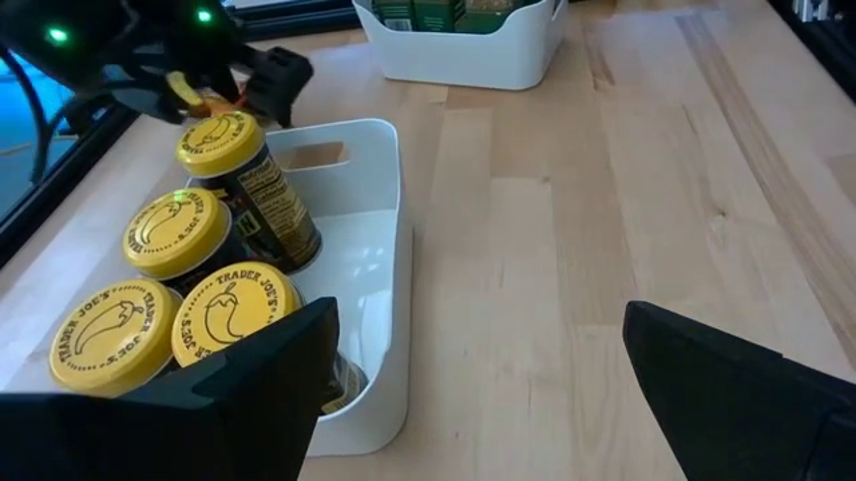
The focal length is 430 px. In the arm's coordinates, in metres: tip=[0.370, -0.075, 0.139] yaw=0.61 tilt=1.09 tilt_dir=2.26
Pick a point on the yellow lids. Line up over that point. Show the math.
Yellow lids: at (201, 229)
Spot straight below the gripper: (498, 476)
Error right in the picture ≈ -0.122 m
Error up in the picture ≈ 0.079 m
Picture right, in the arm's axes = (cos(yaw), sin(yaw)) = (cos(0.61), sin(0.61)) = (0.820, 0.573)
Picture up, in the arm's axes = (-sin(yaw), cos(yaw)) = (-0.573, 0.820)
Move = error right × picture right + error up × picture up = -0.122 × (0.820, 0.573) + 0.079 × (-0.573, 0.820) = (-0.145, -0.005) m
New position = tip + move = (0.370, -0.075) + (-0.145, -0.005) = (0.225, -0.080) m
Distance to move = √((-0.145)² + (-0.005)²) = 0.145 m
Already lined up (within 0.02 m)? 0.145 ≥ 0.02, so no
